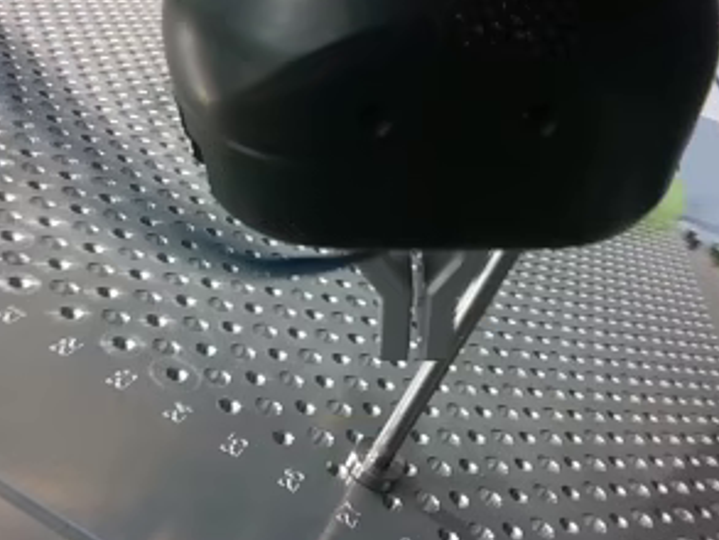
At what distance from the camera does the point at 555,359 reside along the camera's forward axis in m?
0.375

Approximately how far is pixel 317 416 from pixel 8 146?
0.599ft

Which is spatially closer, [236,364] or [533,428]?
[236,364]

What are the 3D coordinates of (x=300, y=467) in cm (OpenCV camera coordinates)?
(-1.8, 6.1, 22.7)

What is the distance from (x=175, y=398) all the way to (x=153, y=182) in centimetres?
15.1

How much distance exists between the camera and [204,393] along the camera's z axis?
0.777 feet

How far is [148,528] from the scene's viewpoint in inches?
7.24

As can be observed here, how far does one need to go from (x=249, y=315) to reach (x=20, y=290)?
0.082 m

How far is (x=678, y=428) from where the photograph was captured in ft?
1.205

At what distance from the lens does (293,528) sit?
204 mm

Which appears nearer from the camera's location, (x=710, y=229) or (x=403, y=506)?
(x=403, y=506)

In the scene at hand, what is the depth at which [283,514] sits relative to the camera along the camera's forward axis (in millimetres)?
207

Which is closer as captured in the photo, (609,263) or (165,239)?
(165,239)

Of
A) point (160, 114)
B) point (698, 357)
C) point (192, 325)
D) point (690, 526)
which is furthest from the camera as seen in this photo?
point (698, 357)

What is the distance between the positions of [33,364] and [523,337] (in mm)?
245

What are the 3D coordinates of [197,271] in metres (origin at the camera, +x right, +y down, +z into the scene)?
(-0.065, 0.001, 0.299)

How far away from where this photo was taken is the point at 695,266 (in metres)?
0.683

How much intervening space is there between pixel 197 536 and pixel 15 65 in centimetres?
30.8

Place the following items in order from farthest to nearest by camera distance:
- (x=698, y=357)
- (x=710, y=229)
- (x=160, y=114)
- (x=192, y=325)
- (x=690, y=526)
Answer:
(x=710, y=229)
(x=698, y=357)
(x=160, y=114)
(x=690, y=526)
(x=192, y=325)

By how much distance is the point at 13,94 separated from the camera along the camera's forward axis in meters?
0.367

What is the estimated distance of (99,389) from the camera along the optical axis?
219 mm

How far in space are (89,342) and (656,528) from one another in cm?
21.7

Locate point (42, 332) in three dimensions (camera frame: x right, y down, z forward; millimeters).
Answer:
(-97, 19, 230)
